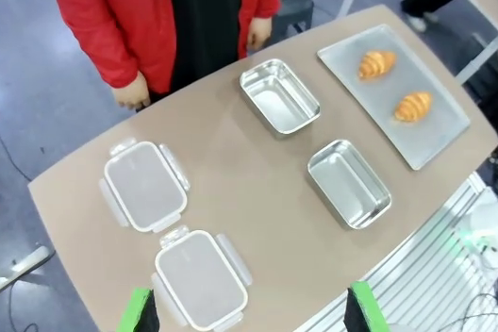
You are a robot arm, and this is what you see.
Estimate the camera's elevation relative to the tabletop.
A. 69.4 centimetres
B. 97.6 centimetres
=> A.
